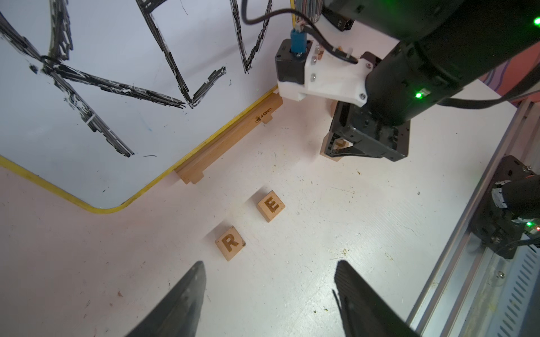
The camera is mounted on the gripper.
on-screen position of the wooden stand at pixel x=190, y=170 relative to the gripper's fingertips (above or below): above
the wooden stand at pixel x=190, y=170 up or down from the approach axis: down
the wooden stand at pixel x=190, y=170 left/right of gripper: left
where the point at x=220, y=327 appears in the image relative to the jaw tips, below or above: below
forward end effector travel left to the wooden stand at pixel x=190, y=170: 159 millimeters
